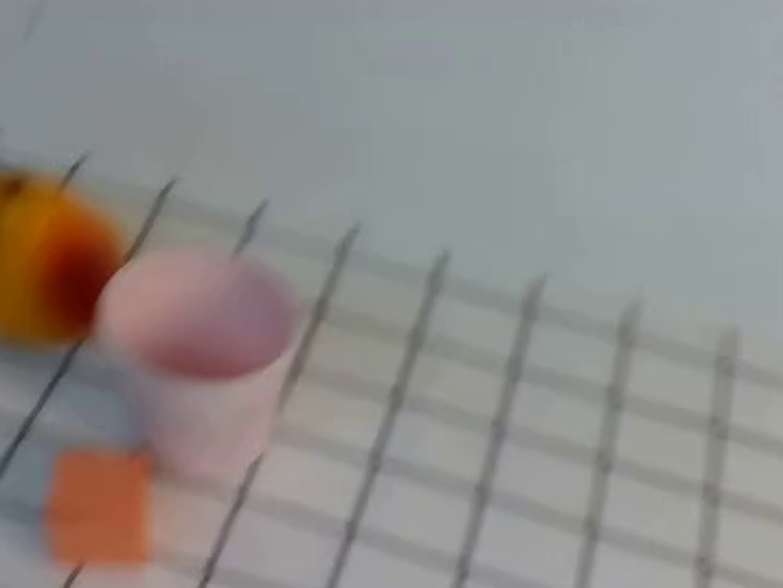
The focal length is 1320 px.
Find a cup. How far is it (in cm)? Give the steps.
Location: (194, 325)
Edges: (171, 470), (207, 253)
Apparent size = √((207 − 171)² + (470 − 253)²) = 220 px
Actual size ≈ 9.5 cm
Distance from the camera = focal length × actual size / apparent size = 1320 × 9.5 / 220 = 57.0 cm
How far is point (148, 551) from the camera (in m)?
0.543
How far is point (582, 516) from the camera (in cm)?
59.1
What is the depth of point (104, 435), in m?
0.584
